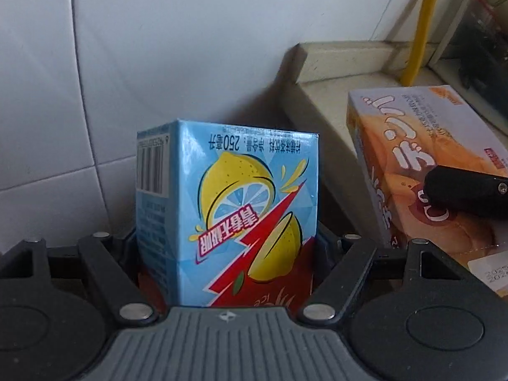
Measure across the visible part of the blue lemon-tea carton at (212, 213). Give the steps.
Actual size ≈ 6.6 cm
Opposite edges: (136, 213), (317, 213)
Size in the image = 317 − 136 = 181 px
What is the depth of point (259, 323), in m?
0.057
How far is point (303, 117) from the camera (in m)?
0.304
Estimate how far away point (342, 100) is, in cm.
30.6
